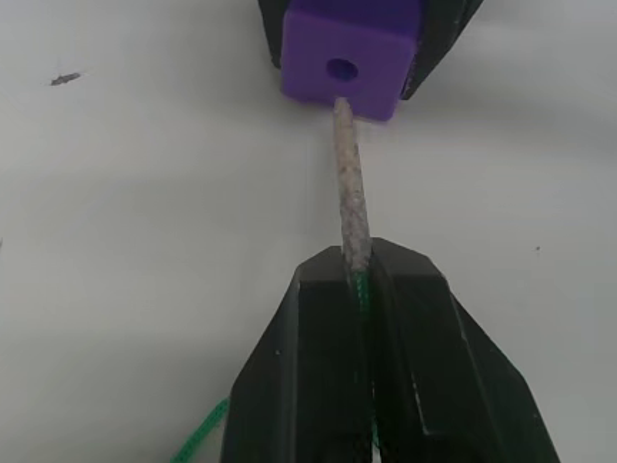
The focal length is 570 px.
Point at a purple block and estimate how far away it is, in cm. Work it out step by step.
Pixel: (353, 17)
Edge pixels: (288, 10), (417, 42)
Size in pixels = sqrt((417 - 288)**2 + (42 - 10)**2) = 133 px
True size ~ 2.8 cm
Distance = focal length * true size / size in pixels = 570 * 2.8 / 133 = 12.0 cm
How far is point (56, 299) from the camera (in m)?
0.128
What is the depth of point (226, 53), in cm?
15.5
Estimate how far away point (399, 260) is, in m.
0.084
